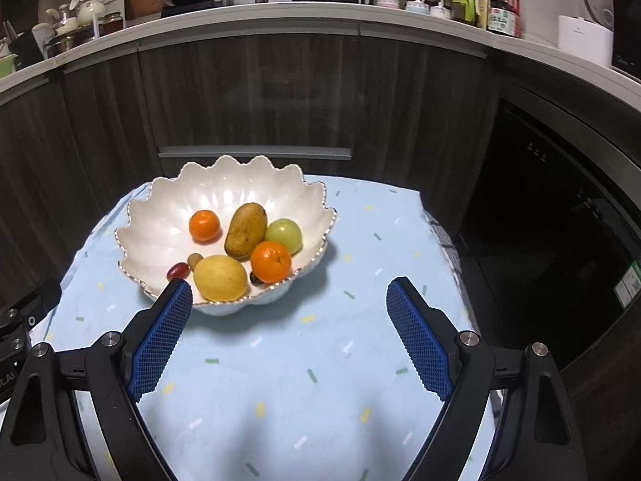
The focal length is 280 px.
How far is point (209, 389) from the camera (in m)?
0.222
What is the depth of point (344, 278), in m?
0.338
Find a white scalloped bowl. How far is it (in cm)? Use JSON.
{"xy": [158, 217], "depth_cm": 38.8}
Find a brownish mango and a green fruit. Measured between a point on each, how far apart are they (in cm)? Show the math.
Brownish mango: pixel (245, 230), depth ~ 34.7 cm
Green fruit: pixel (284, 234), depth ~ 34.2 cm
Gap across the image ~ 4.9 cm
Depth gap = 34.7 - 34.2 = 0.5 cm
Distance = sqrt(gap across the image**2 + depth gap**2) = sqrt(4.9**2 + 0.5**2) = 4.9 cm
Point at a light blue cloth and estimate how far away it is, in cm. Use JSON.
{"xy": [285, 368], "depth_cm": 24.4}
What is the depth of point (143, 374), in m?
0.063
